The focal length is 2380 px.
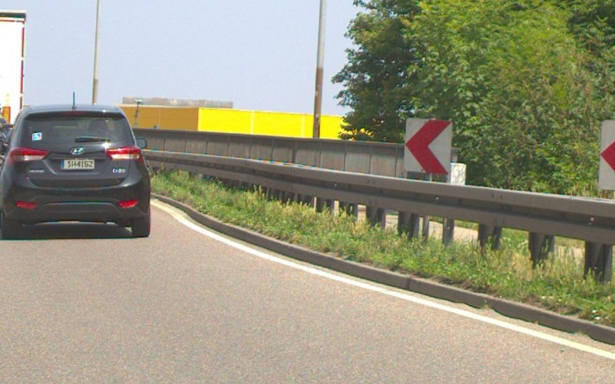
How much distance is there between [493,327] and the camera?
16858 mm

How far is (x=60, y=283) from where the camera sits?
2091 centimetres

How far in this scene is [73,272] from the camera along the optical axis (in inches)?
864

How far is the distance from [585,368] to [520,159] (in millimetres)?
18569

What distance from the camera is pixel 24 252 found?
25.4 metres

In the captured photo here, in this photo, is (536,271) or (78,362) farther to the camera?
(536,271)

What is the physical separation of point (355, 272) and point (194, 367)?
8054 mm

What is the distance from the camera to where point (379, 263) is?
71.7ft

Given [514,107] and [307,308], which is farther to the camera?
[514,107]

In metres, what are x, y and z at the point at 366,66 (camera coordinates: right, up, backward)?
(1.22, 2.56, -48.60)

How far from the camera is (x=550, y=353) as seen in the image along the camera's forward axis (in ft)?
49.7

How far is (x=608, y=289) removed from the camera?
56.4 ft

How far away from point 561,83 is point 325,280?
1222 centimetres

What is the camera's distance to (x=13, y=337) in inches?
624

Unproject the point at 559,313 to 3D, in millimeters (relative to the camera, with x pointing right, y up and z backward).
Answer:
(1768, -849, -16819)

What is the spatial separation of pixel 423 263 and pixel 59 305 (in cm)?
358

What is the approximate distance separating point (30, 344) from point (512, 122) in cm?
1913

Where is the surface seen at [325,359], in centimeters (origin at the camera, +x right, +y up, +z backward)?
(11, -102, -1457)

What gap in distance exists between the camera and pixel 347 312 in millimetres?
18014

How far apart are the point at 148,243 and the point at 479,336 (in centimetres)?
1098

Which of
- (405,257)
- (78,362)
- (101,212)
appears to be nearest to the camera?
(78,362)

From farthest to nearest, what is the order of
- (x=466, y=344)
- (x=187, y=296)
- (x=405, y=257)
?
(x=405, y=257) > (x=187, y=296) > (x=466, y=344)

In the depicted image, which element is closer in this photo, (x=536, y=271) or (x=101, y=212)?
(x=536, y=271)
